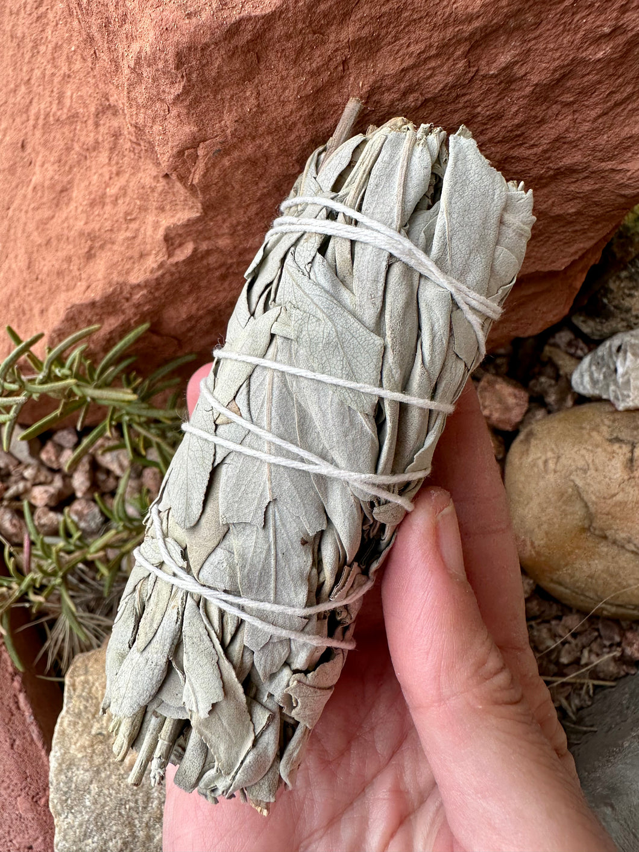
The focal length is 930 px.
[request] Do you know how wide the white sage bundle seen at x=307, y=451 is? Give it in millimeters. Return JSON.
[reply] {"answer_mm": 37}
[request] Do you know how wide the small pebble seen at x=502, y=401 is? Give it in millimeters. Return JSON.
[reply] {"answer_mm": 15}
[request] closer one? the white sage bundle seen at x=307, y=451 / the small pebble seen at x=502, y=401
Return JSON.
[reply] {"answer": "white sage bundle"}
